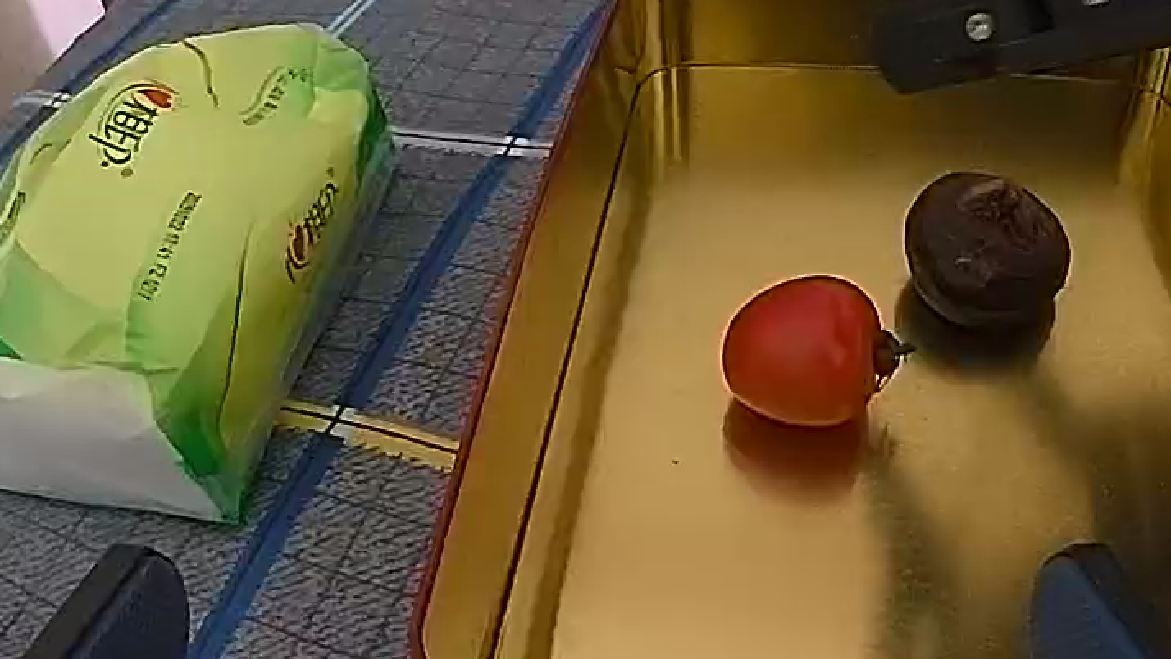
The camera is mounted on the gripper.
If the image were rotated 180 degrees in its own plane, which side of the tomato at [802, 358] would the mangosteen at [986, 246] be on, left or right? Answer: left
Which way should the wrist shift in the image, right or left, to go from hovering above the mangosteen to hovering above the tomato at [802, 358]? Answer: left
